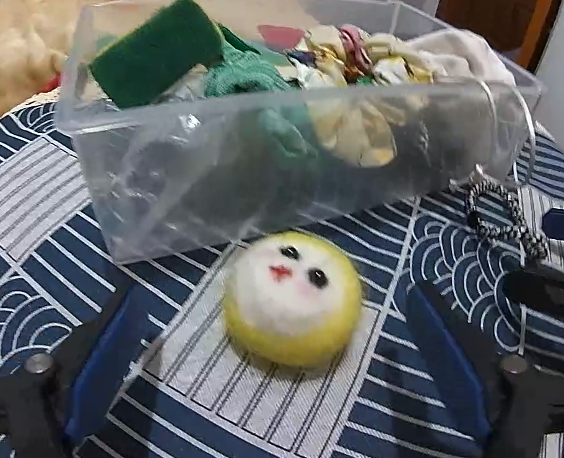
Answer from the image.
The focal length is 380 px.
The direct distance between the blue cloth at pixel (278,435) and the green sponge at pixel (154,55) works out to 169 mm.
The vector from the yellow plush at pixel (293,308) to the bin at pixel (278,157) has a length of 57 mm.
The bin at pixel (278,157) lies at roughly 141 mm from the camera.
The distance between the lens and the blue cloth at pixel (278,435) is 120 mm.
